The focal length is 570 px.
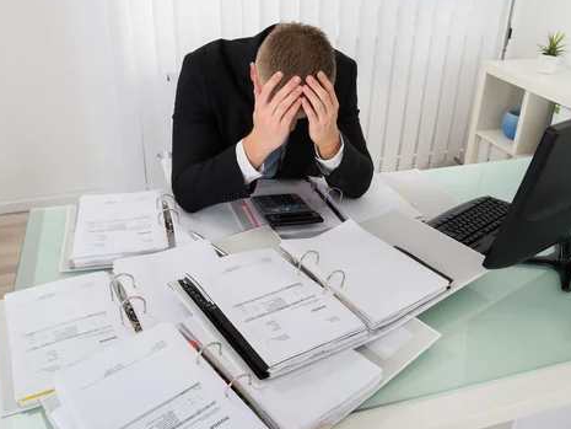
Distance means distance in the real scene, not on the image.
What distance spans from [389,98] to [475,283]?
6.60 feet

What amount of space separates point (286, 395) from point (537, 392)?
43 cm

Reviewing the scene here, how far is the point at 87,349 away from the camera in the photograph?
0.94 meters

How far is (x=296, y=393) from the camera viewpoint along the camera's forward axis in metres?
0.85

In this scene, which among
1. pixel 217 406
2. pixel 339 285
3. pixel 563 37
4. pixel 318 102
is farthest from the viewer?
pixel 563 37

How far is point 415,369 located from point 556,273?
0.48 metres

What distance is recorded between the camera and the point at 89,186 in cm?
293

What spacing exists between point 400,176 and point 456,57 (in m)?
1.71

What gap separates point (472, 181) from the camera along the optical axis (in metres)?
1.62

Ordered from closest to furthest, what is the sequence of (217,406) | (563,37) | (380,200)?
(217,406), (380,200), (563,37)

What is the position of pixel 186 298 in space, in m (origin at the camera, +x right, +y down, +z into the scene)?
(-0.17, 0.15, 1.01)

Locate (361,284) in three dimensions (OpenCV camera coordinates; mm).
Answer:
(143, 131, 1066)

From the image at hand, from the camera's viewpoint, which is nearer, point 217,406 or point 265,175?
point 217,406

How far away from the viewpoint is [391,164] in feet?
10.7

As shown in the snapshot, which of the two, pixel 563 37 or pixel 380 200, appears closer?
pixel 380 200

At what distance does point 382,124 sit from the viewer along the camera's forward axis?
3.13 meters

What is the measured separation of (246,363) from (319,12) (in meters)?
2.20

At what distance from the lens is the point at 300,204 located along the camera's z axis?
138 centimetres

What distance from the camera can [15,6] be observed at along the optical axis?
8.14 ft

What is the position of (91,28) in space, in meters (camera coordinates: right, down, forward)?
(-0.87, -0.83, 2.57)

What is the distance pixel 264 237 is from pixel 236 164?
0.64 ft

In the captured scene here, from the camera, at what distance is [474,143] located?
2967mm

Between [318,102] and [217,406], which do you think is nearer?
[217,406]
